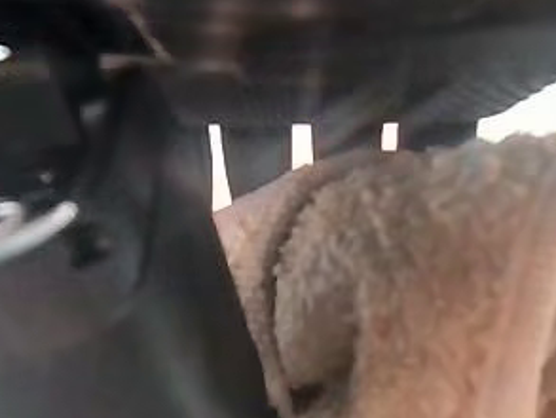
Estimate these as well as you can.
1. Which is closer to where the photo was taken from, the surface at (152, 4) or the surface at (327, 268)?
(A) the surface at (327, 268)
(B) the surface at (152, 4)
B
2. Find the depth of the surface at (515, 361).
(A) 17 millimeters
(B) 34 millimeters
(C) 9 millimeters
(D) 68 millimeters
D
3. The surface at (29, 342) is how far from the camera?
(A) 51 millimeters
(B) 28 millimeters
A
